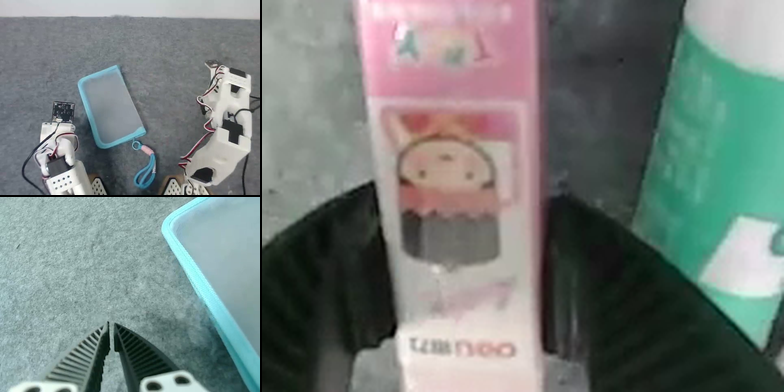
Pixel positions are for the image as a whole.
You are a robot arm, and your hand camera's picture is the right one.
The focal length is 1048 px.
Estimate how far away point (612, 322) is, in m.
0.109
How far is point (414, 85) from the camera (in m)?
0.105
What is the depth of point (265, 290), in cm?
10.9
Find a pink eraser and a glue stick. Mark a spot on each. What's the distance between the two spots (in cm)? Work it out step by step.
Pink eraser: at (447, 47), depth ≈ 10.2 cm
Glue stick: at (768, 83), depth ≈ 10.8 cm
Difference across the image ≈ 3.3 cm
Depth difference = 10.8 − 10.2 = 0.6 cm
Total distance = √(difference across the image² + depth difference²) = √(3.3² + 0.6²) = 3.4 cm
